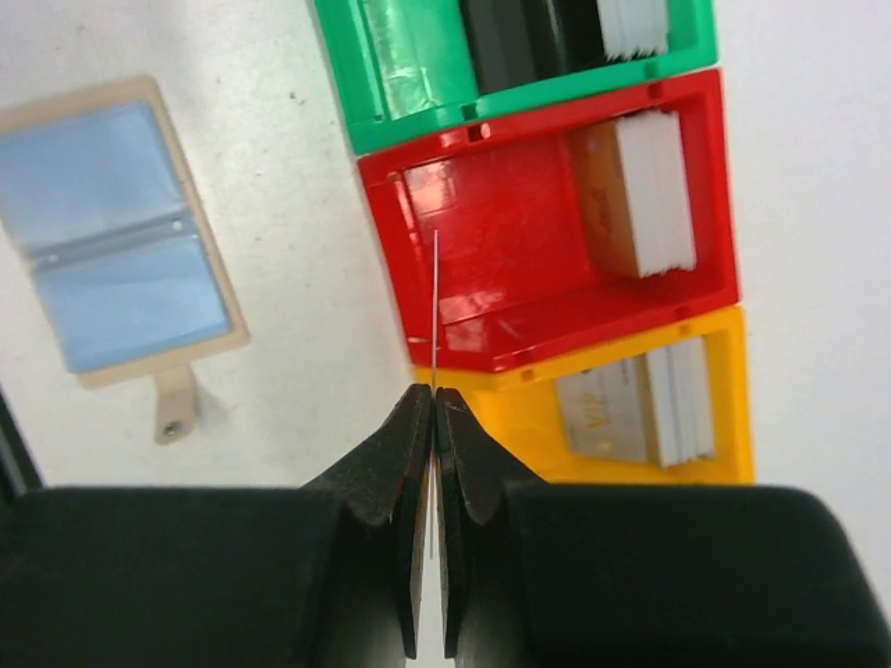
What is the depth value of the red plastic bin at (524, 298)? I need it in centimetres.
35.1 centimetres.
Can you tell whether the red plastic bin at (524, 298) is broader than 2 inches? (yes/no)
Yes.
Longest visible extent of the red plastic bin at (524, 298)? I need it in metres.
0.180 metres.
